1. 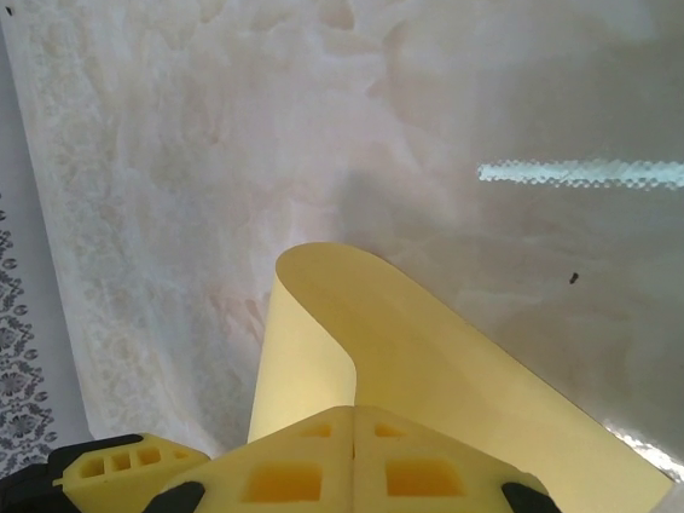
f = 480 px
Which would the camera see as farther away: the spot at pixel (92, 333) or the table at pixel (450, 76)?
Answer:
spot at pixel (92, 333)
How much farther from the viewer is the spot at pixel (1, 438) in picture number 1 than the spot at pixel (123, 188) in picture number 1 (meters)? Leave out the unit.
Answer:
0.31
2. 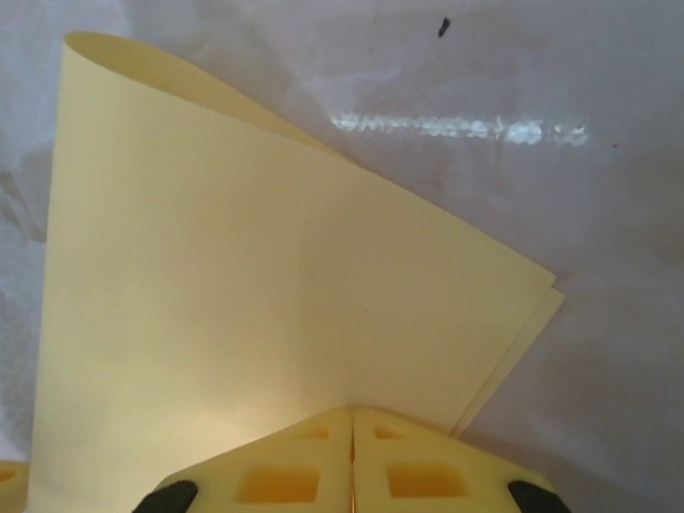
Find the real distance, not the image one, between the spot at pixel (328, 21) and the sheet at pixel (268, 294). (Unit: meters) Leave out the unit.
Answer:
0.05
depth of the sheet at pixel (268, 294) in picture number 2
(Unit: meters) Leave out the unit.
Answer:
0.09
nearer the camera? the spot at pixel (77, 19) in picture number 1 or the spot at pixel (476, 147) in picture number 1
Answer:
spot at pixel (476, 147) in picture number 1
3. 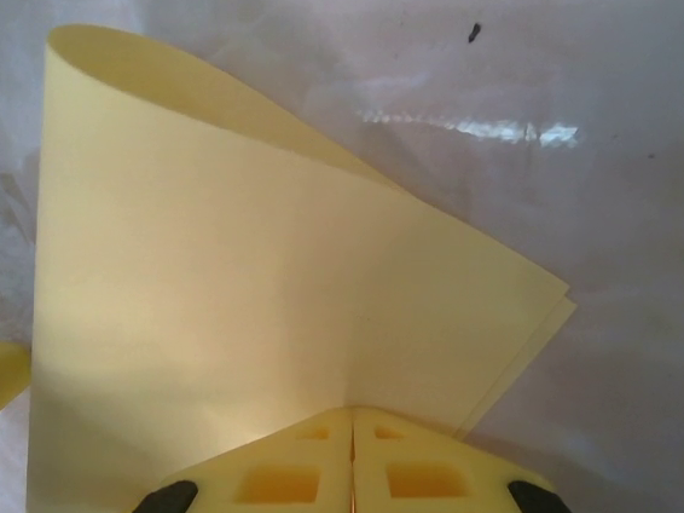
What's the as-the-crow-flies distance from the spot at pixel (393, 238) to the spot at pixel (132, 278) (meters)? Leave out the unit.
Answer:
0.05
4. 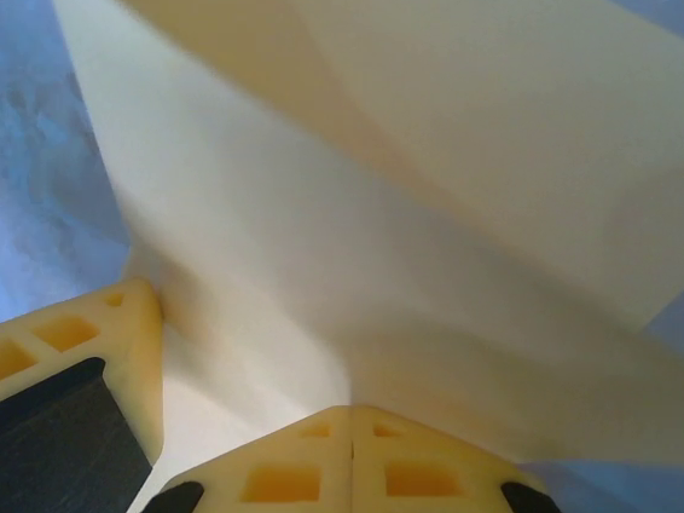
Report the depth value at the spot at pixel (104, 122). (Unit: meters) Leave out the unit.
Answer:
0.12
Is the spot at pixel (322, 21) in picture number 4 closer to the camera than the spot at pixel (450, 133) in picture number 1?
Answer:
Yes
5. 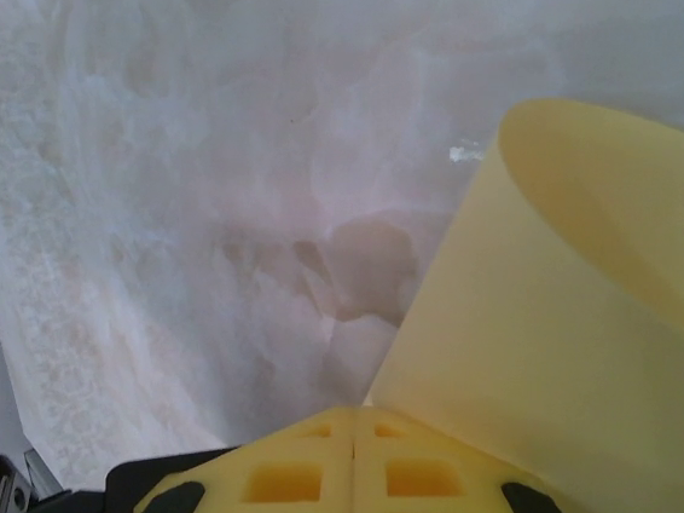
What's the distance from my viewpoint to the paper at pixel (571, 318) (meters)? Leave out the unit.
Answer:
0.06
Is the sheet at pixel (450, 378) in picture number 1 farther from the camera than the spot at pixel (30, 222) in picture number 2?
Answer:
No
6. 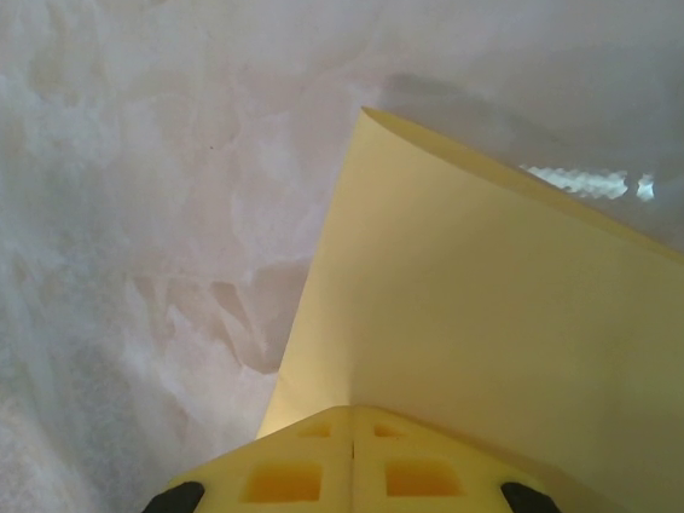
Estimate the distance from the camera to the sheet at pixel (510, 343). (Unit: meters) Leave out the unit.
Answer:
0.07
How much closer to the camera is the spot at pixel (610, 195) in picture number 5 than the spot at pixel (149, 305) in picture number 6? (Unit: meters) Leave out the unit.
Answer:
0.07
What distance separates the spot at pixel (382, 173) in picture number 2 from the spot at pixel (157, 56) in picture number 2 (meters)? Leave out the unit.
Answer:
0.05
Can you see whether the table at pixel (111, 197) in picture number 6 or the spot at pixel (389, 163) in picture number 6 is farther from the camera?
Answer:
table at pixel (111, 197) in picture number 6
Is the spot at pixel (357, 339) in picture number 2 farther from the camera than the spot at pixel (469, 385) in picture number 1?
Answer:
No
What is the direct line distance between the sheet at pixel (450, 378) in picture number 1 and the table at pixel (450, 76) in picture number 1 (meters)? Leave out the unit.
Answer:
0.07
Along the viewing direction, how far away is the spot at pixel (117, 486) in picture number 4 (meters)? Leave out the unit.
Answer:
0.10
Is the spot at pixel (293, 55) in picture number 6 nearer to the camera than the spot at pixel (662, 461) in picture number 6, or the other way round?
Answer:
spot at pixel (662, 461) in picture number 6
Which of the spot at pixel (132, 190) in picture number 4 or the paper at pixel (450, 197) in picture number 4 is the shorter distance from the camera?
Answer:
paper at pixel (450, 197) in picture number 4
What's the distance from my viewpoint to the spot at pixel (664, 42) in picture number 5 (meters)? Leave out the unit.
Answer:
0.06
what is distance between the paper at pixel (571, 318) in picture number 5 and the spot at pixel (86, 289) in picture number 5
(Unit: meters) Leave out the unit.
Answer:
0.26
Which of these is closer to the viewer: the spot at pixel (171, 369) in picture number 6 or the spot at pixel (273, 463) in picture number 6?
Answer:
spot at pixel (273, 463) in picture number 6
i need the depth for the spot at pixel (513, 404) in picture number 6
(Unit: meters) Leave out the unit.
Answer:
0.07
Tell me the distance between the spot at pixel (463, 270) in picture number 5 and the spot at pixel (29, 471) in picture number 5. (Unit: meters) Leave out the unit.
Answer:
0.66
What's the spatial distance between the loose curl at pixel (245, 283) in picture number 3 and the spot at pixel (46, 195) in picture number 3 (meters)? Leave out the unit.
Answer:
0.04
